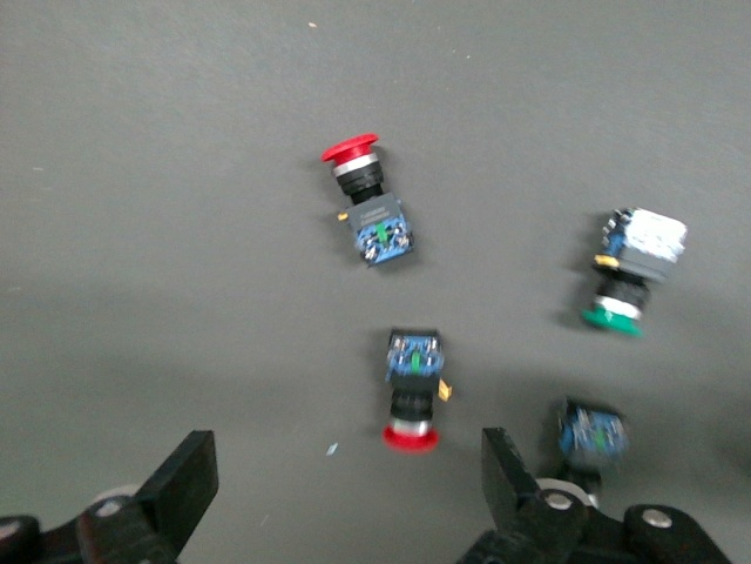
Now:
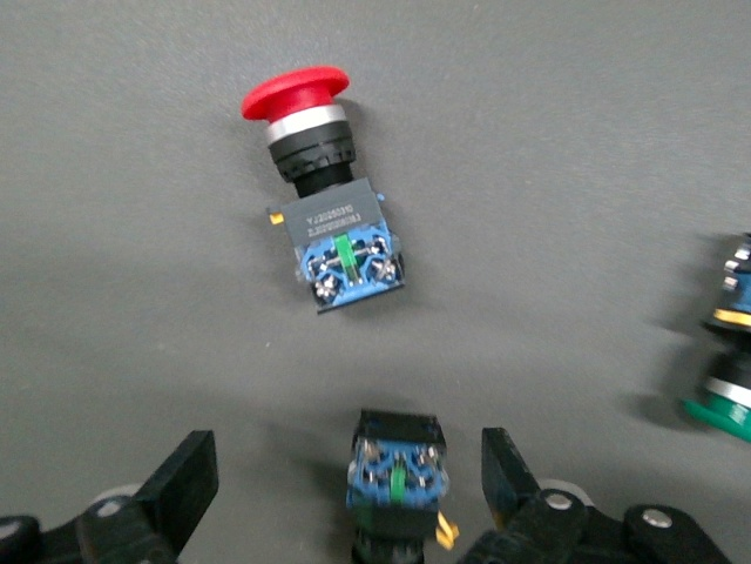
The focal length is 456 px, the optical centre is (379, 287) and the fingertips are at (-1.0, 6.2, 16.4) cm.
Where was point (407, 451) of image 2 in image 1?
[421, 343]
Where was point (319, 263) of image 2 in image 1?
[367, 239]
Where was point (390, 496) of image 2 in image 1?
[411, 370]
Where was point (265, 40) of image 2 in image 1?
[329, 114]
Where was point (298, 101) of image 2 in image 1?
[353, 153]
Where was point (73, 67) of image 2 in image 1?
[216, 135]
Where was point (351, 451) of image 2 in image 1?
[388, 346]
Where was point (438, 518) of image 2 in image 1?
[439, 381]
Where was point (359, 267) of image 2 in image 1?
[389, 240]
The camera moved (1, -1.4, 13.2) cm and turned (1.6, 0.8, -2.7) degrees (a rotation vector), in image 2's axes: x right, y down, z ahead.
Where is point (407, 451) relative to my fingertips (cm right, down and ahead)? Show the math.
In image 1: (421, 343)
Lens distortion: small
Without the rotation = (421, 343) rotated by (-1.6, -0.8, 2.7) degrees = (412, 358)
Shift in y = 358 - 451 = -93 px
Pixels from centre = 358 - 287 = 71 px
Depth = (focal length * move down - pixels from centre * move ahead) / shift = (456 * (-1.4) - 71 * 13.2) / (-93) = (-638.4 - 937.2) / (-93) = -1575.6 / (-93) = 16.9 cm
Right of the camera = (x - centre x) * depth / focal length = (407 - 379) * 16.9 / 456 = 1.0 cm
Down from the camera = (y - centre y) * depth / focal length = (451 - 287) * 16.9 / 456 = 6.1 cm
From the fingertips = (right, down, depth) - fingertips = (1.0, 6.1, 16.9) - (-1.0, 6.2, 16.4) = (2.0, -0.1, 0.5) cm
Would closing now pinch that exact spot? maybe
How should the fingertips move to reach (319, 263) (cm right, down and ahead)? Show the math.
In image 1: (367, 239)
Lens distortion: small
Without the rotation = (367, 239) rotated by (-1.6, -0.8, 2.7) degrees = (363, 251)
Shift in x = 363 - 319 = 44 px
Pixels from centre = 363 - 379 = -16 px
Depth = (focal length * move right - pixels from centre * move ahead) / shift = (456 * 1 - (-16) * 13.2) / 44 = (456 - (-211.2)) / 44 = 667.2 / 44 = 15.2 cm
Right of the camera = (x - centre x) * depth / focal length = (319 - 379) * 15.2 / 456 = -2.0 cm
Down from the camera = (y - centre y) * depth / focal length = (263 - 287) * 15.2 / 456 = -0.8 cm
From the fingertips = (right, down, depth) - fingertips = (-2.0, -0.8, 15.2) - (-1.0, 6.2, 16.4) = (-1.0, -7.0, -1.2) cm
Would closing now pinch that exact spot? no
